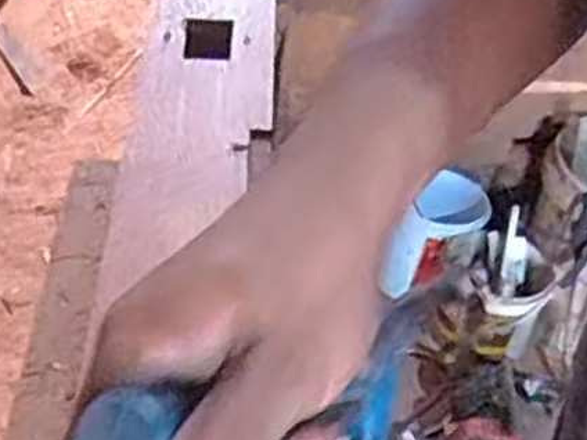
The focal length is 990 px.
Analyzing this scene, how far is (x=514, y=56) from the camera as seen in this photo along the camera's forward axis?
0.39 meters

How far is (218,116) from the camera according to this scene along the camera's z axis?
709 millimetres

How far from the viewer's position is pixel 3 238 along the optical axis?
1956 mm

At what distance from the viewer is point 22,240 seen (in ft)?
6.47

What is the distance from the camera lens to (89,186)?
730 millimetres

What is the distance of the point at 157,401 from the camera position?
29.1 cm

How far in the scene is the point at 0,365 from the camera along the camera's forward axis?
168.3cm

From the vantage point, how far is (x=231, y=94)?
0.73m
